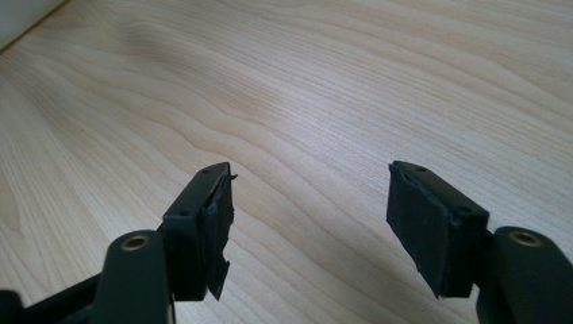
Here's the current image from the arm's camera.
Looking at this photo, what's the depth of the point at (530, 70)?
~14.9 centimeters
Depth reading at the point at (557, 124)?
~13.4 centimeters
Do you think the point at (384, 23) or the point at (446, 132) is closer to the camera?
the point at (446, 132)
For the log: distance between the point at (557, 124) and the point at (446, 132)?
~4.7 centimeters
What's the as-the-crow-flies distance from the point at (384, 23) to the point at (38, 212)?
~24.8 centimeters
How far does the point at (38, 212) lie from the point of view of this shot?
~18.1 centimeters
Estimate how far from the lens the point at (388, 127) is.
~15.3 centimeters
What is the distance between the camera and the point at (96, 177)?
~18.2 centimeters
